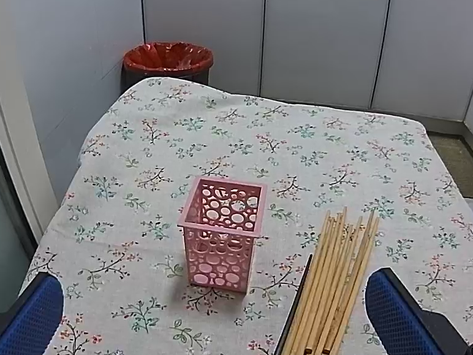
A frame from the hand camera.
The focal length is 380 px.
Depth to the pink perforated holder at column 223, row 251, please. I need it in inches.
Approx. 14.4 in.

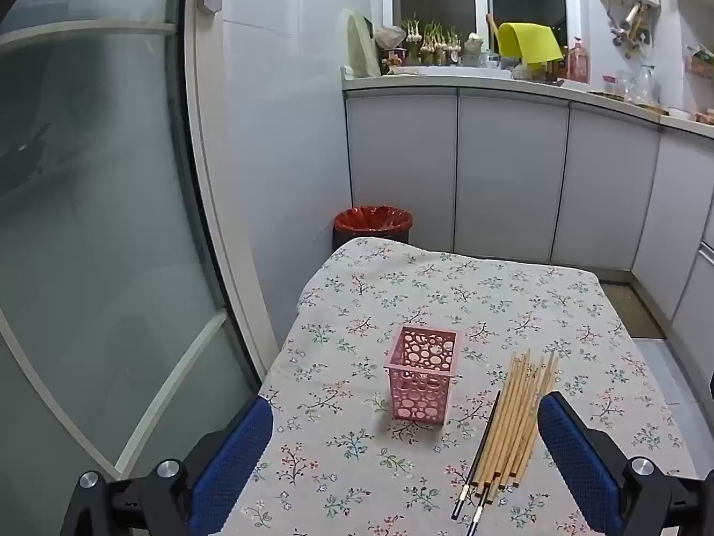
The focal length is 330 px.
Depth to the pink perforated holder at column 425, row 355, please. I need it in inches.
Approx. 16.6 in.

